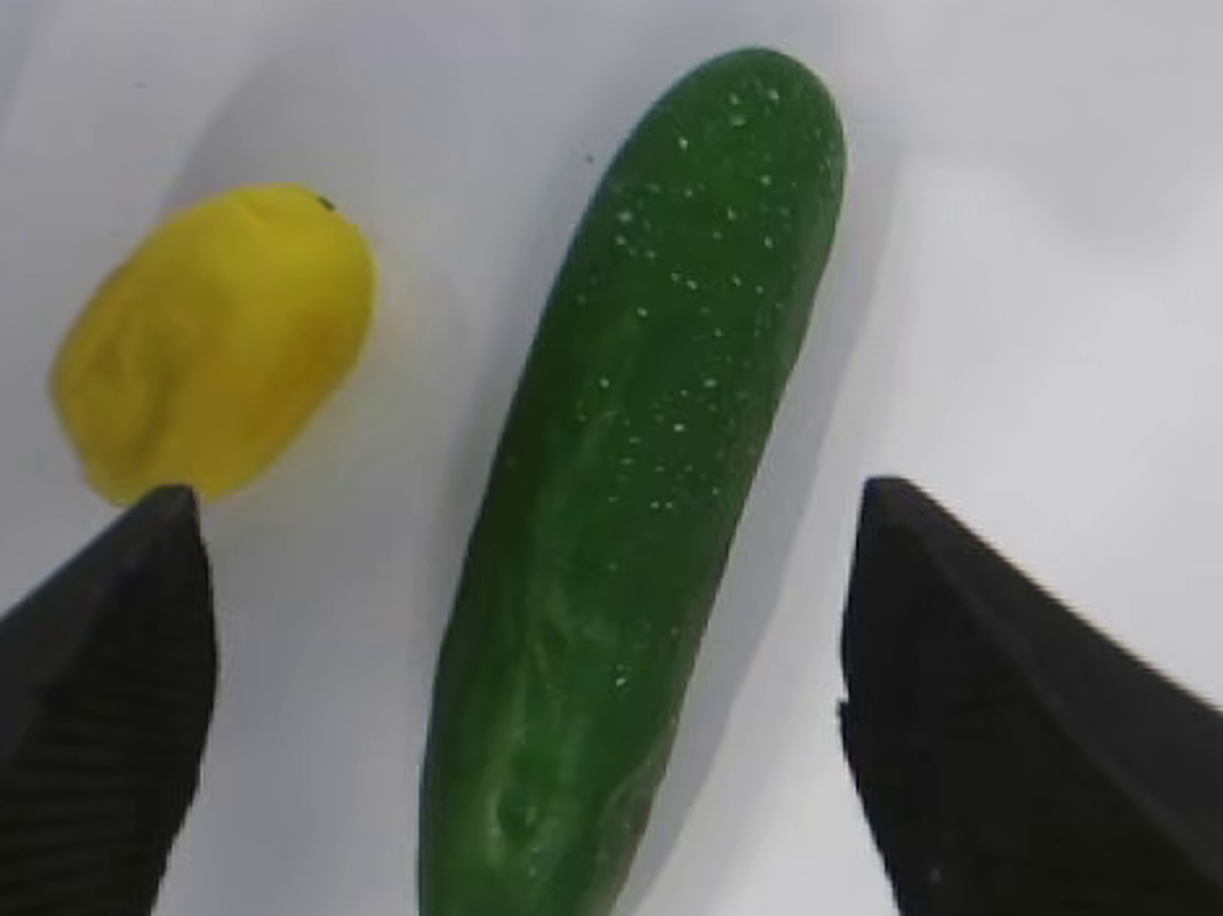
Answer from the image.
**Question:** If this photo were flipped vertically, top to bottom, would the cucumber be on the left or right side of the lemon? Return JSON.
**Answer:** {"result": "right"}

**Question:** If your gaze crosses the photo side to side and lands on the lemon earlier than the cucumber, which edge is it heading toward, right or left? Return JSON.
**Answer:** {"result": "right"}

